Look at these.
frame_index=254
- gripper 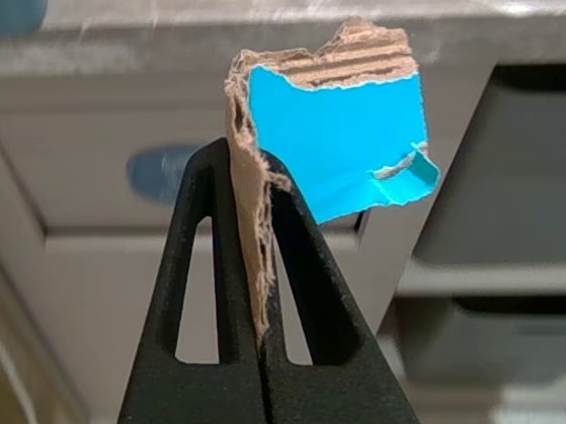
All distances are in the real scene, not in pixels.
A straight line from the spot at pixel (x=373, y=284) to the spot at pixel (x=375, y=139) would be 57.6cm long.
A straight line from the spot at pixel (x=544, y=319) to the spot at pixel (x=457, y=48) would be 58.1cm long.
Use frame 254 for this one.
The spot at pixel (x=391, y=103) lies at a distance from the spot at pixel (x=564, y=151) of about 47.2cm.
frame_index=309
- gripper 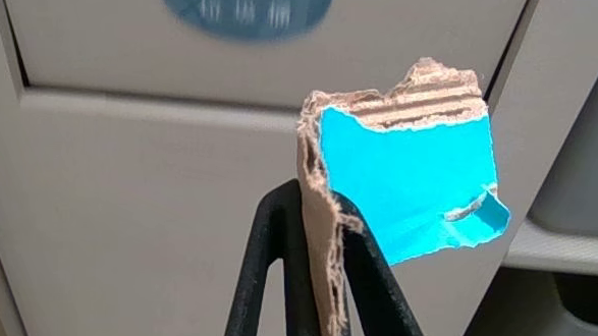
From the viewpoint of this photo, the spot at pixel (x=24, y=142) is 45.0cm away.
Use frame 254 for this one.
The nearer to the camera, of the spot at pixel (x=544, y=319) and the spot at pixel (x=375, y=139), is the spot at pixel (x=375, y=139).
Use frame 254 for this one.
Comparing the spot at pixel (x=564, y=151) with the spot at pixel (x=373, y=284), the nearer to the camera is the spot at pixel (x=564, y=151).
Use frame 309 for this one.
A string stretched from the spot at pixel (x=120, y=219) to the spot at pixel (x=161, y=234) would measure 3.4cm.
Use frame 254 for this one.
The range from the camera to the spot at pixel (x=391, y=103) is 14.9cm.
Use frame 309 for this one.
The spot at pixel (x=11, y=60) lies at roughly 41.0cm from the camera.
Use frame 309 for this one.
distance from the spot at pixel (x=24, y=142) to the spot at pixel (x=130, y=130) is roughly 7.8cm
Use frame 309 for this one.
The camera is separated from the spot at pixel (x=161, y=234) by 51.3cm.
